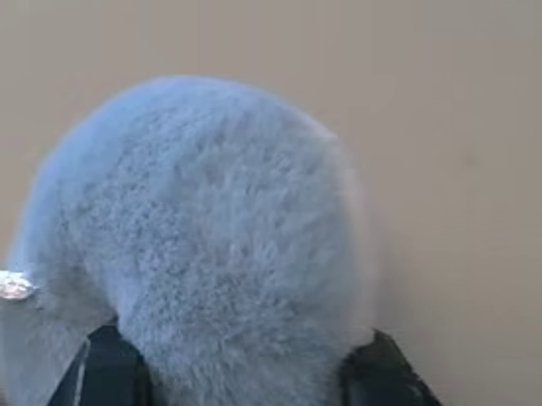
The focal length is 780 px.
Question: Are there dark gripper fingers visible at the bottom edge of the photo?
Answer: Yes, dark gripper fingers are visible at the bottom edge.

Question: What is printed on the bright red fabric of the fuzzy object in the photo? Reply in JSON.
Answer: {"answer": null, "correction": "The fuzzy object is not bright red; it is a pale bluish grey, and no print can be seen on it."}

Question: What's the length of the vector from point column 118, row 361 to the fluffy grey pompom at column 201, row 244? No need to be exact. Tell me briefly.
Answer: Straight line: 21 mm.

Question: Distance of point column 71, row 208 from the lens? No need to be exact. Answer in a sentence.
Answer: I'd estimate 118 mm.

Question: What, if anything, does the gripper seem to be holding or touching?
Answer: A soft, fuzzy object

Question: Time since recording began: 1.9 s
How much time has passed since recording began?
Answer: 1.9 seconds

Question: Could you check if point column 205, row 371 is closer to the camera than 200 mm? (yes/no)
Answer: yes

